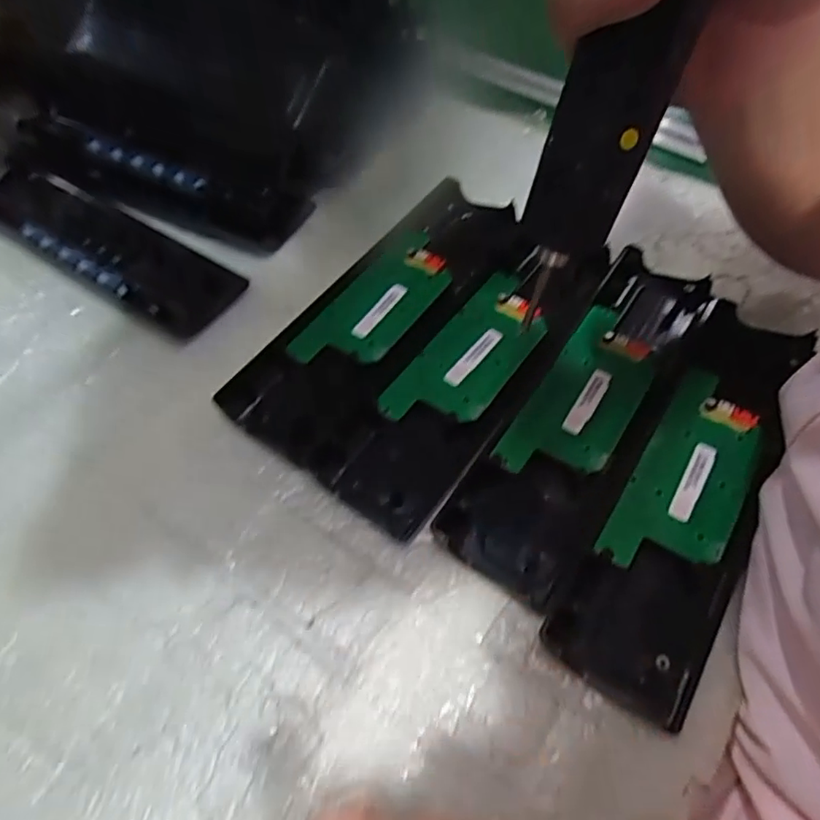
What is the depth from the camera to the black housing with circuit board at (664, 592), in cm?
30.7
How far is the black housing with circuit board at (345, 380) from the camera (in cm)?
37.0
